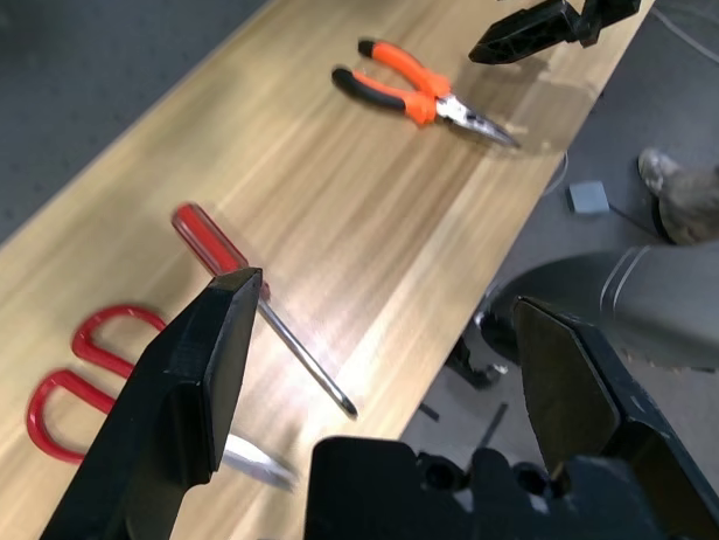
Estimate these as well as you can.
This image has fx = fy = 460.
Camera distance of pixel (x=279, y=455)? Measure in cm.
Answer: about 27.4 centimeters
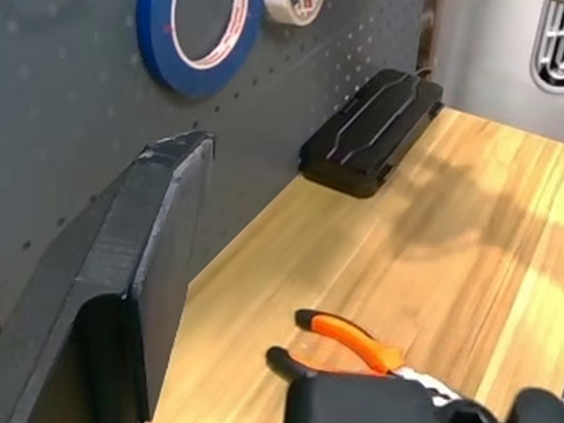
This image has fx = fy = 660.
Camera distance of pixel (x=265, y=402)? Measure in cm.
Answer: about 46.3 centimeters
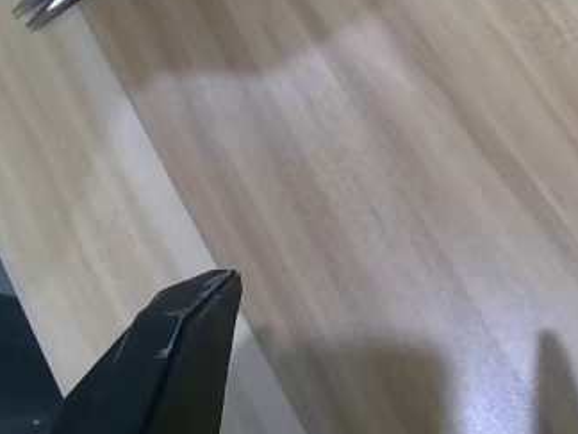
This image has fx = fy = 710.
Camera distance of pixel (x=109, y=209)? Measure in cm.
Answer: about 21.4 centimeters
